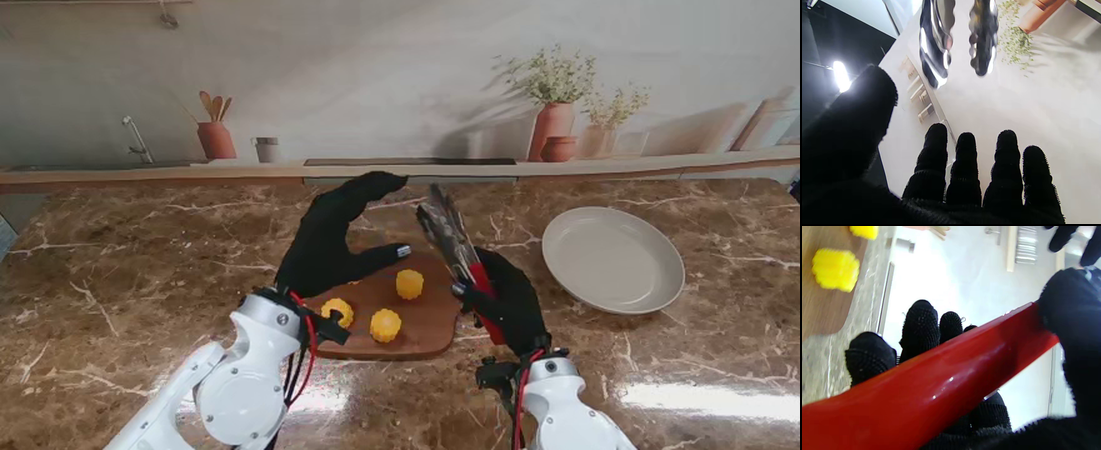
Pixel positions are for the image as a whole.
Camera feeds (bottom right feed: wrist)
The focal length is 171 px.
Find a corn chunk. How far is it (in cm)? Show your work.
Location: (835, 269)
Endpoints: (832, 289), (838, 250)
Apparent size = sqrt((838 - 832)^2 + (289 - 250)^2) = 39 px
Real size ≈ 4.7 cm
Distance from the camera = focal length * real size / apparent size = 171 * 4.7 / 39 = 20.6 cm
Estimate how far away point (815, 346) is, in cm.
23.5
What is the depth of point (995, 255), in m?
0.703
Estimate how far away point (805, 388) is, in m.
0.222
